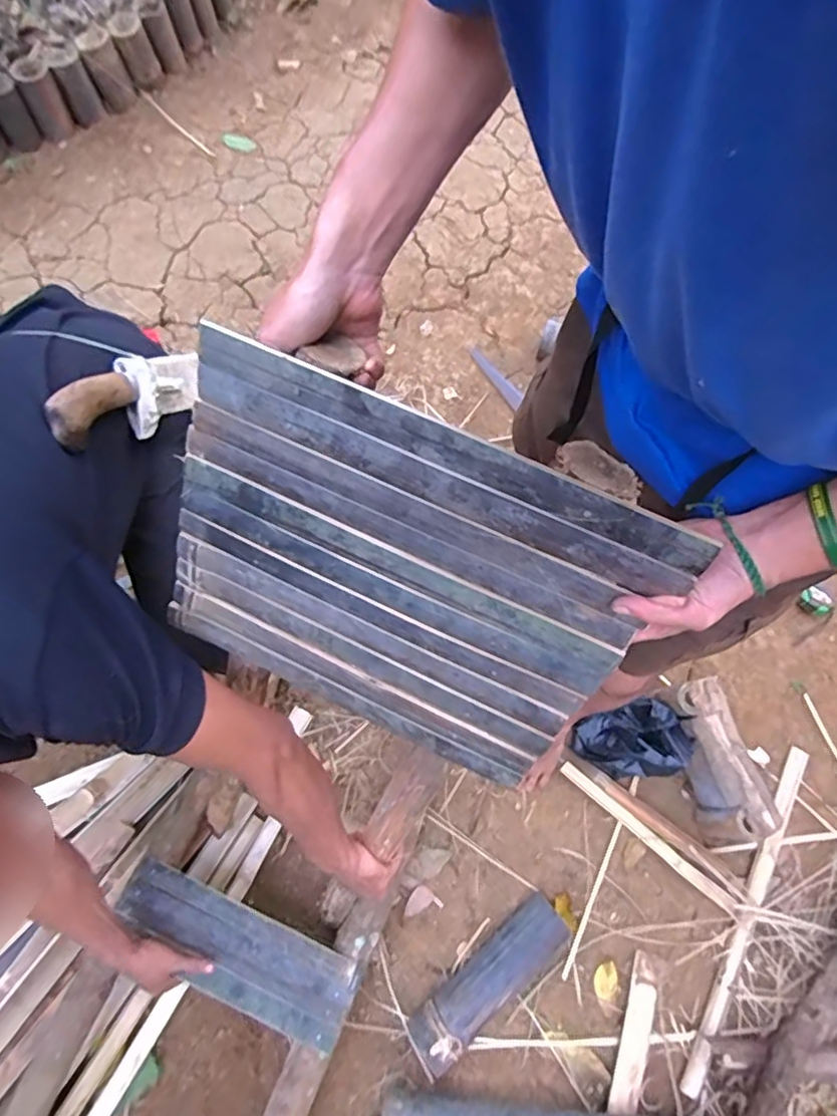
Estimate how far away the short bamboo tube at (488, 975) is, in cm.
103.8
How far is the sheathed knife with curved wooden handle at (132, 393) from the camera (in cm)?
74.2
